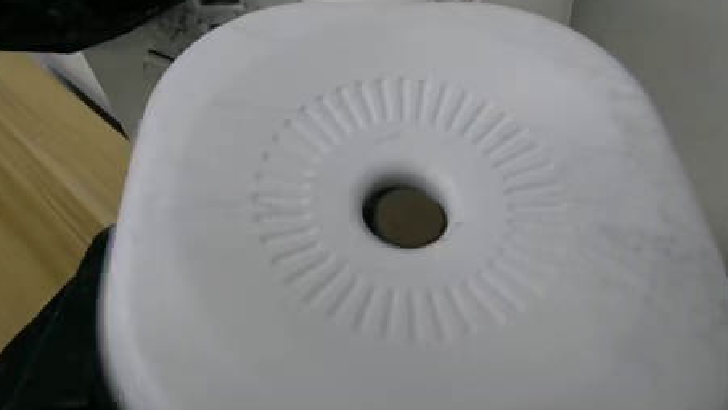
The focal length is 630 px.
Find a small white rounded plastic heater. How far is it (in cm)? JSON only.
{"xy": [417, 288], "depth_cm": 6.1}
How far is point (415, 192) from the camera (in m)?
0.069
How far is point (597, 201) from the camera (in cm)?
6.5
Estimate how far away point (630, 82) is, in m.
0.078
